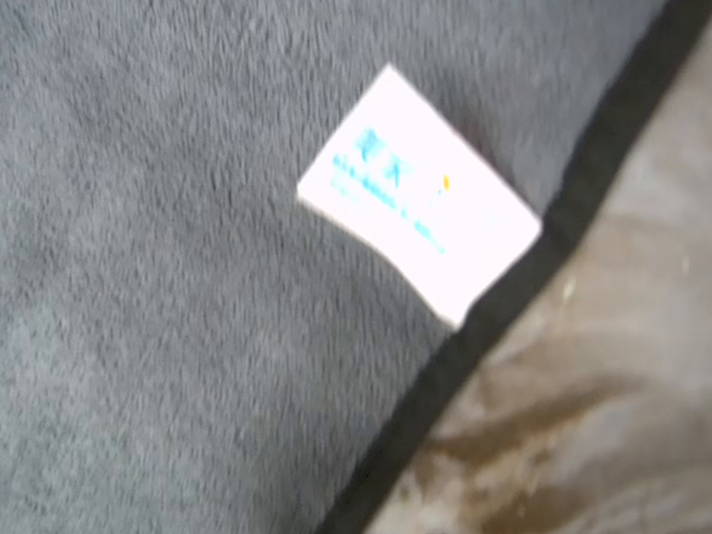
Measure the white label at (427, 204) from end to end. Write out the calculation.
True span: about 4.8 cm
Edges: (339, 126), (505, 272)
Span in pixels = sqrt((505 - 339)^2 + (272 - 126)^2) = 221 px
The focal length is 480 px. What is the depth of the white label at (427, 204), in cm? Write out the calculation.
Depth = focal length * true span / span in pixels = 480 * 4.8 / 221 = 10.4 cm
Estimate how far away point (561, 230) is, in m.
0.097
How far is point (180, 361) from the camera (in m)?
0.124
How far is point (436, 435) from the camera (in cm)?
10.5
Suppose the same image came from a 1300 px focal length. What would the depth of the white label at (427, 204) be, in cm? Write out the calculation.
Depth = focal length * true span / span in pixels = 1300 * 4.8 / 221 = 28.2 cm
